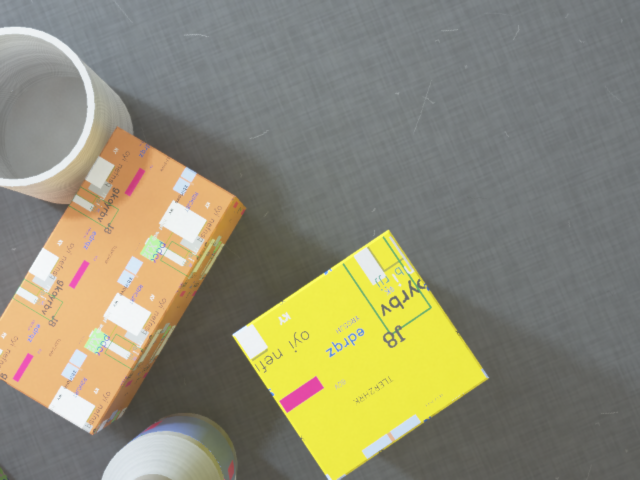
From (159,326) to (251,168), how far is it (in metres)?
0.115

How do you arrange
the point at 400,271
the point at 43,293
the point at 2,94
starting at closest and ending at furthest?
the point at 400,271 < the point at 43,293 < the point at 2,94

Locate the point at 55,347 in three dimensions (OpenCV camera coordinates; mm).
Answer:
(-125, 51, 498)

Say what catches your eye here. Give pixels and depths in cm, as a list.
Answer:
- box (113,282): 49.9 cm

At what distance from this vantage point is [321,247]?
0.575 m

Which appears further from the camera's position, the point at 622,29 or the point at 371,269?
the point at 622,29

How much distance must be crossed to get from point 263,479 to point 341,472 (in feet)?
0.626

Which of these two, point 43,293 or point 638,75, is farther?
point 638,75

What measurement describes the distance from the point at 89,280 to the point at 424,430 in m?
0.199

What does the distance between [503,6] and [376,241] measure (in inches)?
9.57

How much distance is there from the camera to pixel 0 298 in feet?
1.882

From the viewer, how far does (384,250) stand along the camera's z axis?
0.391 meters

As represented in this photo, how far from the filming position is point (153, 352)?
0.542 meters

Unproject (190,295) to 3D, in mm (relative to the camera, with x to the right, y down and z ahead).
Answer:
(-68, 29, 556)

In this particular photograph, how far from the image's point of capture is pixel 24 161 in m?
0.573

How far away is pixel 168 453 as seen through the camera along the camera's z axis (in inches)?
18.69

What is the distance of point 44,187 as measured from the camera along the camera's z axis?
19.44 inches

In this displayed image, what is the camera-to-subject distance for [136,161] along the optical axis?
50.2cm
